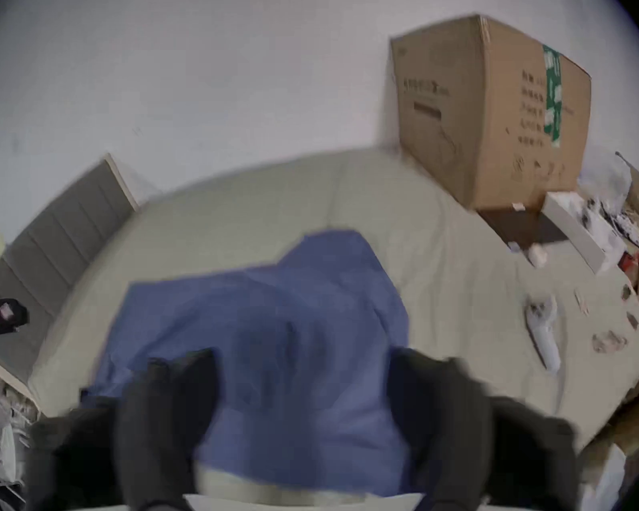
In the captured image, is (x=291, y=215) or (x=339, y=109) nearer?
(x=291, y=215)

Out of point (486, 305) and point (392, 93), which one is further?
point (392, 93)

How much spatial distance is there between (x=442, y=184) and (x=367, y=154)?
1.194 feet

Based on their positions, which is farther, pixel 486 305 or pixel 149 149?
pixel 149 149

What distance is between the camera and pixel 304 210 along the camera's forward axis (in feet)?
2.035

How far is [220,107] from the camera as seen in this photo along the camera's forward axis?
80.0cm

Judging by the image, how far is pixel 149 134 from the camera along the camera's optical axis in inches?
32.09

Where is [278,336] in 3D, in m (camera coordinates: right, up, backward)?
(-0.062, -0.127, -0.337)

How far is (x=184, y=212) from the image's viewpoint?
0.779 metres

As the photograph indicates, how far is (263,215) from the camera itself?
2.085 feet

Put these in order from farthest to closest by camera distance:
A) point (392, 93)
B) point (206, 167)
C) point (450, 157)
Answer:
point (206, 167)
point (392, 93)
point (450, 157)

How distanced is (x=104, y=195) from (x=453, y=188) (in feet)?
4.976

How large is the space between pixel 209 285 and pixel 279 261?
158 mm

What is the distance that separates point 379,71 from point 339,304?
963mm

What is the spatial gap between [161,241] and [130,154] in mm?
720

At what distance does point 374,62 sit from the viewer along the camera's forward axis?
71.1cm

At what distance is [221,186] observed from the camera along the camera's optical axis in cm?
89.6

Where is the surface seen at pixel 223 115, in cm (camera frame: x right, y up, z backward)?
(-41.8, 62.7, -83.0)

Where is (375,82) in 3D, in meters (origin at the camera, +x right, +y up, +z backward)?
(0.255, 0.734, -0.774)

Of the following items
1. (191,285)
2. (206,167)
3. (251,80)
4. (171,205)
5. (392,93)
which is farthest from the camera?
(206,167)

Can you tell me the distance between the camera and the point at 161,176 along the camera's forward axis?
980 mm

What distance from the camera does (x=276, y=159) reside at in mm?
998

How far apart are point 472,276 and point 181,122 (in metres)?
1.224
